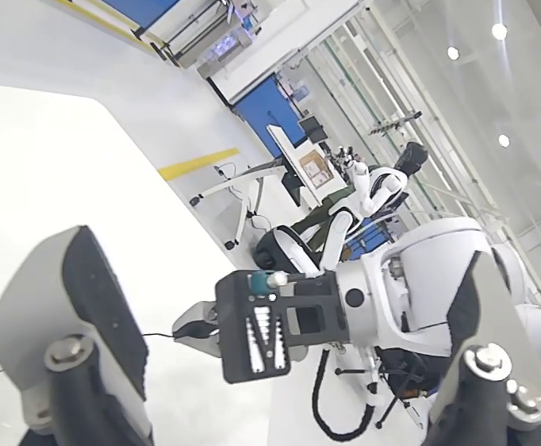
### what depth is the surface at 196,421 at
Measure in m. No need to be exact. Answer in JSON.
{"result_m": 0.4}

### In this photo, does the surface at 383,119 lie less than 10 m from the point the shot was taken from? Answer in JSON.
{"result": true}

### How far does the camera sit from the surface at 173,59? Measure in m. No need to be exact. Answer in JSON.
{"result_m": 5.0}

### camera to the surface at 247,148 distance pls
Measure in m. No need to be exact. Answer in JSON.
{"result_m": 5.4}

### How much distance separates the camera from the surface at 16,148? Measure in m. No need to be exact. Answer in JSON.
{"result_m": 0.5}

